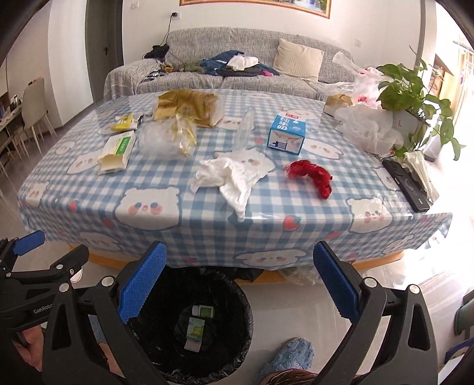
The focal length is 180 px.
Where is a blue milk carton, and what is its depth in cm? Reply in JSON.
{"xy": [286, 133], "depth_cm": 30.9}
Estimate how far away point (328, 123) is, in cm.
47.6
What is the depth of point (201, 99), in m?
0.355
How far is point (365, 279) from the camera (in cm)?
6.3
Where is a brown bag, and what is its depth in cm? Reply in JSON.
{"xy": [187, 108], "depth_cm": 38.0}
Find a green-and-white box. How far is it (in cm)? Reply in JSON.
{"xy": [115, 152], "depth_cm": 26.5}
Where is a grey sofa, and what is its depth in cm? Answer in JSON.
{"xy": [237, 81], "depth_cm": 102.0}
